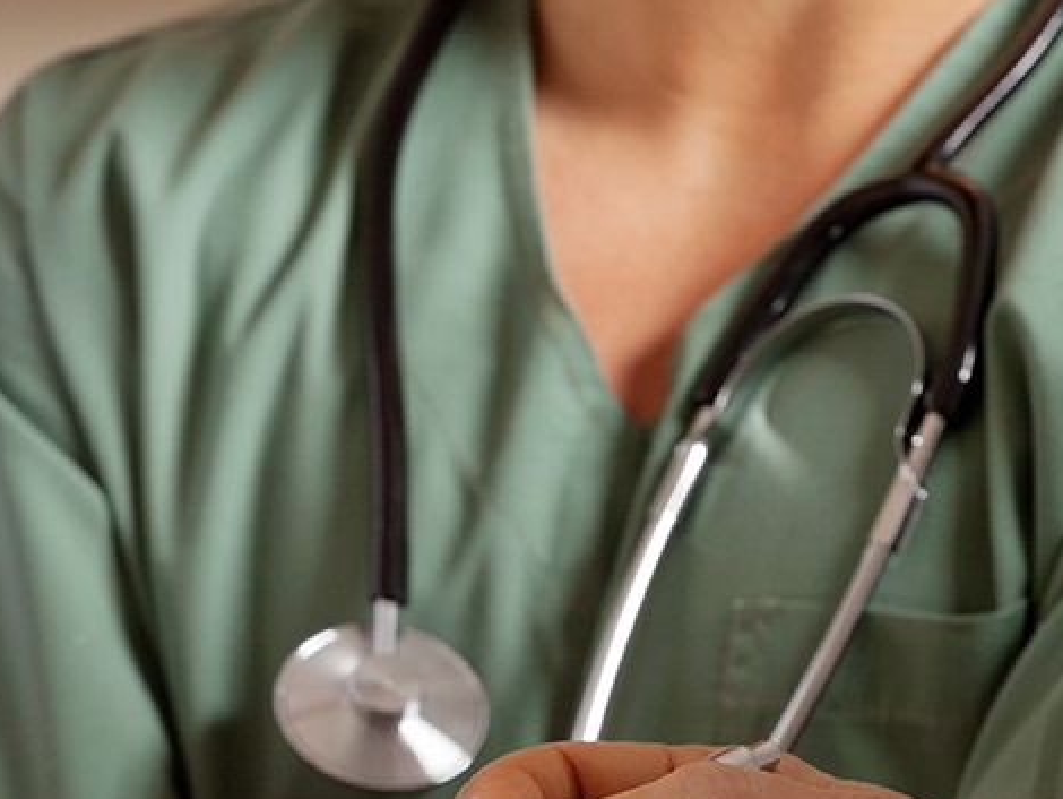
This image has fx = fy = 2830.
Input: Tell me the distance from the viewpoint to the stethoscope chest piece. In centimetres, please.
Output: ~68.5 cm
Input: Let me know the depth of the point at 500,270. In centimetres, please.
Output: ~74.5 cm
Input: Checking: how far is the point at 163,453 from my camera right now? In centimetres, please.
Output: ~72.9 cm
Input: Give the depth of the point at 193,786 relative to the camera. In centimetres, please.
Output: ~71.9 cm
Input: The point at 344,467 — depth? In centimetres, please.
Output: ~72.8 cm
